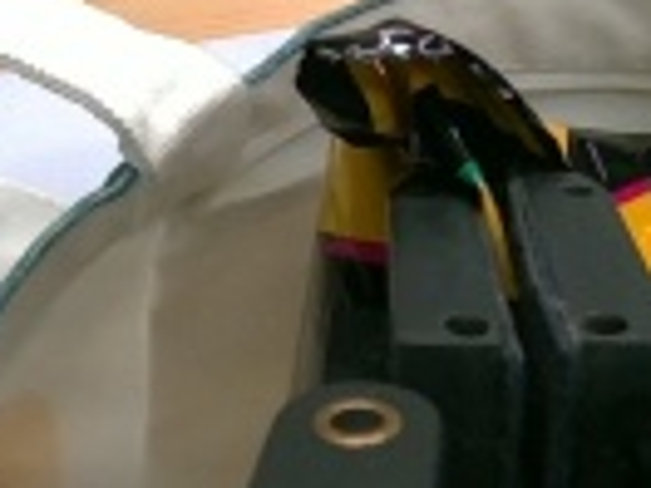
What's the depth of point (421,386) in this frame? (Unit: m) Answer: About 0.08m
Give me the range from the camera to point (431,189). (Unit: m) Answer: About 0.11m
Could you check which is nearer to the camera, point (525,278) or point (273,189)? Answer: Point (525,278)
